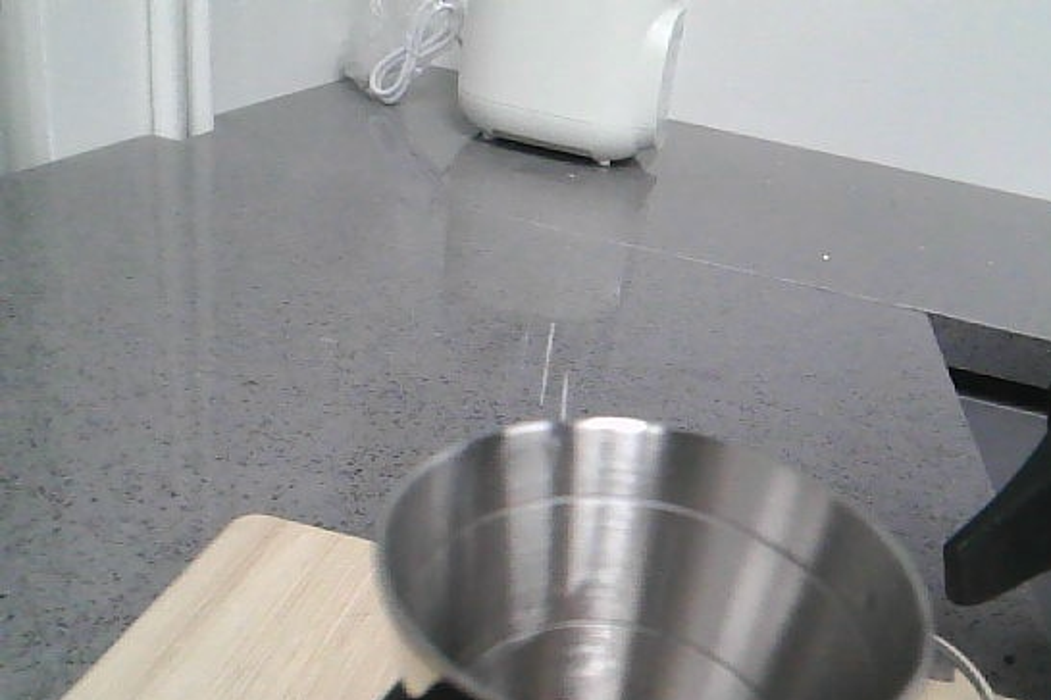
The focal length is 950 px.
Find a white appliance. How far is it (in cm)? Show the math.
Position in the image: (566, 75)
Endpoints: (459, 82), (670, 82)
Apparent size = 670 - 459 = 211 px
Actual size ≈ 20.2 cm
Distance = focal length * actual size / apparent size = 950 * 20.2 / 211 = 90.9 cm
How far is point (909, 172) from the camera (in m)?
1.203
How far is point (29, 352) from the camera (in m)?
0.428
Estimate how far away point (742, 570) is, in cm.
12.8
